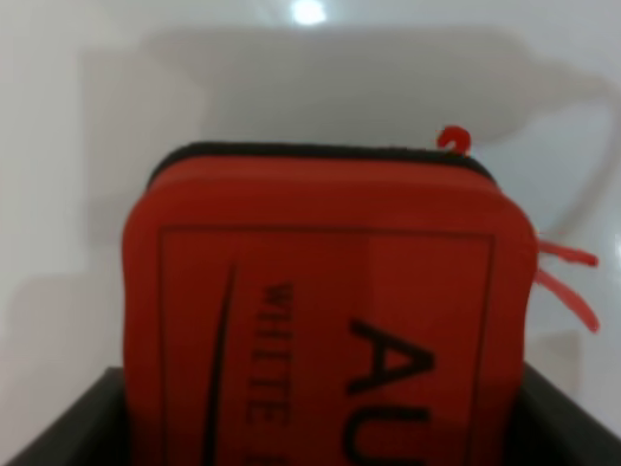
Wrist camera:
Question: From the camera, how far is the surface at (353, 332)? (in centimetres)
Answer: 9.8 cm

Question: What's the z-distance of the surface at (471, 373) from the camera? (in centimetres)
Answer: 10.0 cm

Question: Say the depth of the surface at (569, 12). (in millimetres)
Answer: 176 mm

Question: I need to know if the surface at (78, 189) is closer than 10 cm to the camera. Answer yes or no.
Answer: no

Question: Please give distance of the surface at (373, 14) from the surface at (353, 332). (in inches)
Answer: 4.0 in

